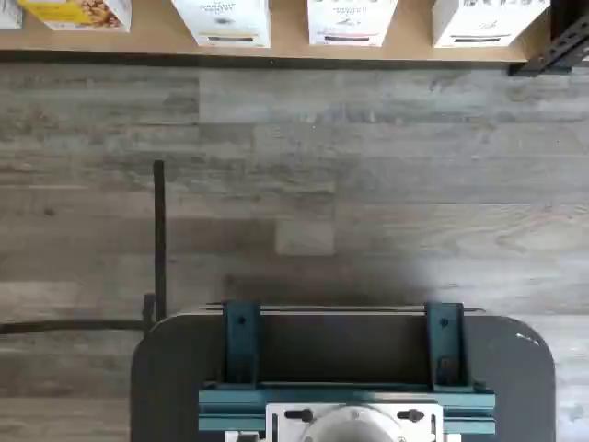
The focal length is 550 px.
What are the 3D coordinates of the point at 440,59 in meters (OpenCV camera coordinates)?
(0.229, -0.284, 0.924)

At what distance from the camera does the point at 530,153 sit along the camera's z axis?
3.231 ft

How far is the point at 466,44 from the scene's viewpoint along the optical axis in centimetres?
89.7

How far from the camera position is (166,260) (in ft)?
3.27

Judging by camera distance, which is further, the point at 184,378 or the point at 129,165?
the point at 129,165

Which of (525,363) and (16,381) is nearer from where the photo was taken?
(525,363)

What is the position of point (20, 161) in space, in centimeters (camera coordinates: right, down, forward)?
(-50.7, -12.5, 100.5)

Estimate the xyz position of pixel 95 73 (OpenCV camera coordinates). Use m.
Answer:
(-0.373, -0.284, 1.005)

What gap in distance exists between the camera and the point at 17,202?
1.00 m

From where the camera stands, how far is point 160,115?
3.283 ft

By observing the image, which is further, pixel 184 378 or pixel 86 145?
pixel 86 145

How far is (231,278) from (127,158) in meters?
0.28

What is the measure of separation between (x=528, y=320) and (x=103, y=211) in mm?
777

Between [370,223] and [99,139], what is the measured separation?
50.8 cm

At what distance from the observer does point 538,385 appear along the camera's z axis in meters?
0.66

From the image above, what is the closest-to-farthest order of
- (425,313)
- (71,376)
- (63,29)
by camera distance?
(425,313) < (63,29) < (71,376)

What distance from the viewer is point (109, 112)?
3.290ft

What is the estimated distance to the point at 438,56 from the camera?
3.030 ft

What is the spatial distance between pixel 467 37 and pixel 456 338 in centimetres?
48.6

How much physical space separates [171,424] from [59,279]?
46.1 centimetres

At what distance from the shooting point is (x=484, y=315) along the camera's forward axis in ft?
2.14

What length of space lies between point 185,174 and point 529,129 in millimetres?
616

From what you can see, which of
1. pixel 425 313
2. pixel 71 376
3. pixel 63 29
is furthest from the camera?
pixel 71 376
